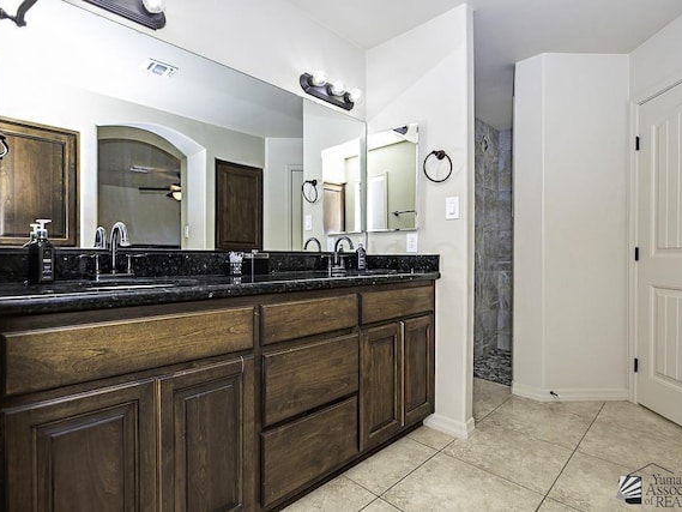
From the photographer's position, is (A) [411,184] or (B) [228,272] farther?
(A) [411,184]

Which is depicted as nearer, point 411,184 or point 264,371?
point 264,371

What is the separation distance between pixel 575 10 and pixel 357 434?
269cm

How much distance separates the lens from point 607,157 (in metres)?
2.65

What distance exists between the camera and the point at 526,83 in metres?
2.80

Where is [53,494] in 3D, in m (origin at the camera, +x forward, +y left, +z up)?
(0.93, 0.71, -0.59)

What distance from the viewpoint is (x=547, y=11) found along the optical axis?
221 centimetres

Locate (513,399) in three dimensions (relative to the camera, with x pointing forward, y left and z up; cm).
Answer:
(269, -126, -105)

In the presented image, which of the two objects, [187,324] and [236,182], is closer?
[187,324]

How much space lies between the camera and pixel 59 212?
4.87ft

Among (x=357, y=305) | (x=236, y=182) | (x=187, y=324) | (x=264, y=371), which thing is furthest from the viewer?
(x=236, y=182)

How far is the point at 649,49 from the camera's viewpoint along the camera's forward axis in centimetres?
247

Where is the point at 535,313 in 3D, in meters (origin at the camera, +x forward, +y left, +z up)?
(2.75, -1.44, -0.43)

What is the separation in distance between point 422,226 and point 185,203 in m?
1.37

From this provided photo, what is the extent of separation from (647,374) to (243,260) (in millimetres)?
2747

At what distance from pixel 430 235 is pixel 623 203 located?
1530mm

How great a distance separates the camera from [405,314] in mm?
2007

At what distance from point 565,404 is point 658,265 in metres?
1.12

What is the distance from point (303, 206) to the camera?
7.77 feet

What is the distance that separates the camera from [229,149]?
2.03 metres

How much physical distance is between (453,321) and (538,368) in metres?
1.06

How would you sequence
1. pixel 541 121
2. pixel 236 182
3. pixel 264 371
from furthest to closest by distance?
pixel 541 121, pixel 236 182, pixel 264 371

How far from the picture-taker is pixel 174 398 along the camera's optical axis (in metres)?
1.13
